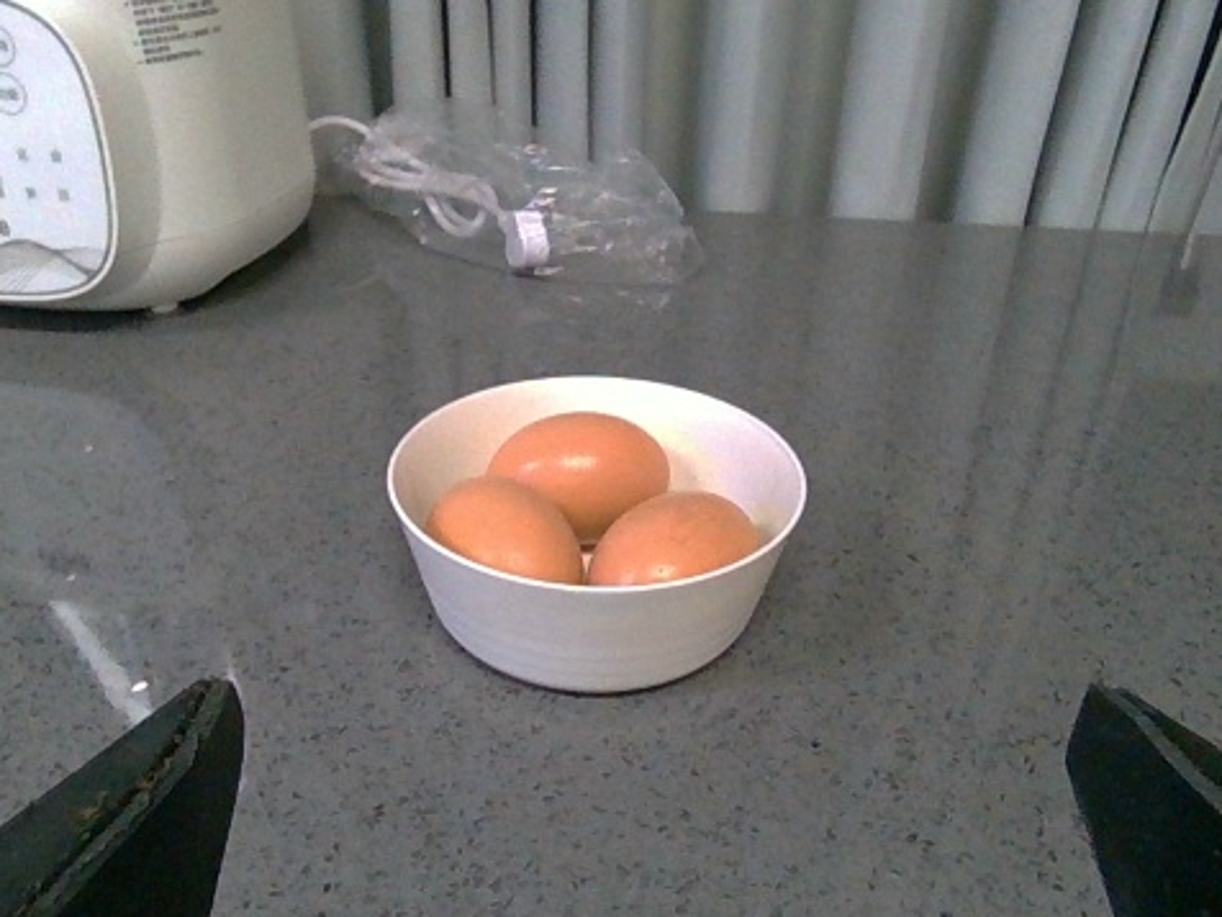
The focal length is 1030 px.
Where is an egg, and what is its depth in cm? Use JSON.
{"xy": [684, 535], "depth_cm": 26.5}
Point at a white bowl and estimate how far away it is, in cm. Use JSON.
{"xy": [602, 640], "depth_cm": 25.4}
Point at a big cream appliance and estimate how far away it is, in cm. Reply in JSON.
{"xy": [37, 50], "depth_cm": 40.9}
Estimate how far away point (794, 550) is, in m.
0.337
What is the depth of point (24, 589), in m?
0.315
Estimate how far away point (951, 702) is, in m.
0.277
